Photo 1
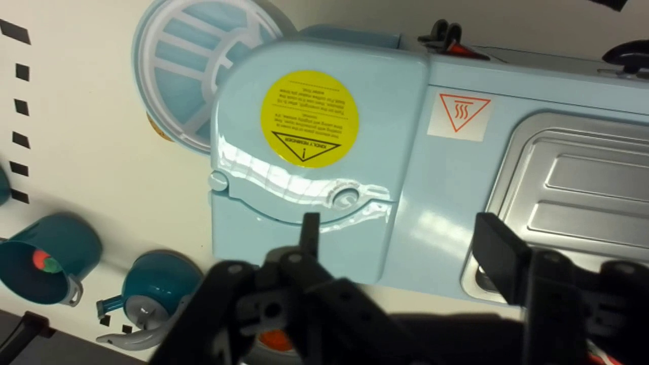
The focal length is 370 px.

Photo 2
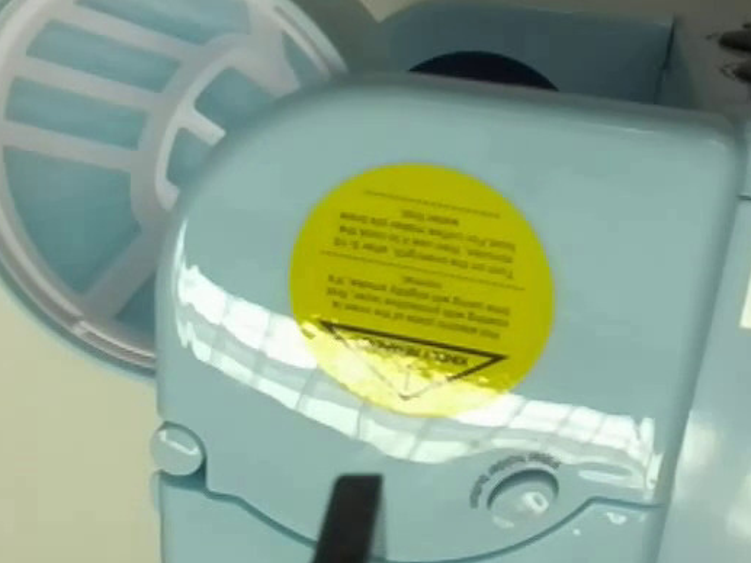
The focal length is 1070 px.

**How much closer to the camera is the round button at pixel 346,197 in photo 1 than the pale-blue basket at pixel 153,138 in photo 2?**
4.8 cm

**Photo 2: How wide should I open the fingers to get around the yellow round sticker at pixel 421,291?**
6.5 cm

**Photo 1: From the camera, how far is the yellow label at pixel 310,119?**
24.2 cm

